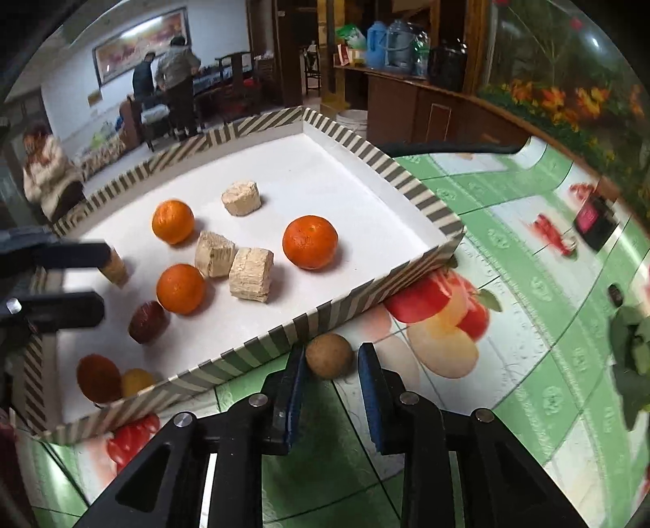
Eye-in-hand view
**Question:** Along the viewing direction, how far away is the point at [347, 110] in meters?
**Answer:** 1.555 meters

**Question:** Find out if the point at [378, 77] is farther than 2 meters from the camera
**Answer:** no

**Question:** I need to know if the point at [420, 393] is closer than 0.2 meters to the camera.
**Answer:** yes

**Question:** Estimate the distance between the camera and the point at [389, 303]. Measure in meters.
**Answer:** 0.144 meters

